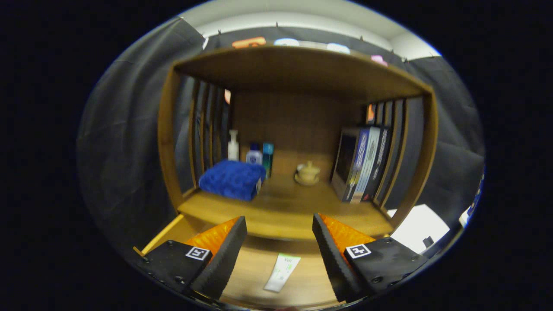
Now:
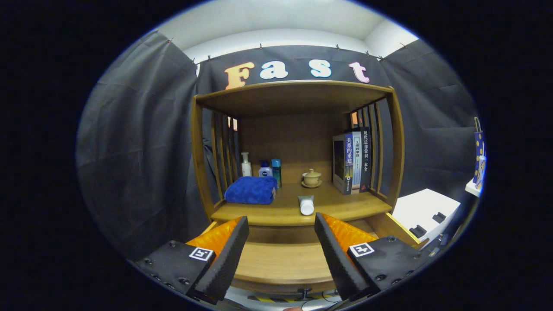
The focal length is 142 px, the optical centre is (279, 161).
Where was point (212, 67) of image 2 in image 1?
[220, 41]
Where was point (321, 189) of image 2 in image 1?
[315, 190]
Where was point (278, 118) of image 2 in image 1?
[281, 97]
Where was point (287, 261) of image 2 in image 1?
[262, 270]
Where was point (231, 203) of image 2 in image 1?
[205, 194]
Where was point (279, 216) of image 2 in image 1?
[260, 222]
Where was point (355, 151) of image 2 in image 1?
[368, 153]
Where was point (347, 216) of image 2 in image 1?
hidden
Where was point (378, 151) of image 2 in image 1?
[392, 159]
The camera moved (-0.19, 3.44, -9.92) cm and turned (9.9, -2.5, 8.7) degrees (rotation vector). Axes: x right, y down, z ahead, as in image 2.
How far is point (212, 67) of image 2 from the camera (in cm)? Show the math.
Same point in image 1: (220, 41)
Lens distortion: too large to triangulate
Depth ≈ 125.2 cm
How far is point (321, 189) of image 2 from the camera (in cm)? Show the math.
Same point in image 1: (315, 190)
Lens distortion: too large to triangulate
Depth ≈ 53.7 cm
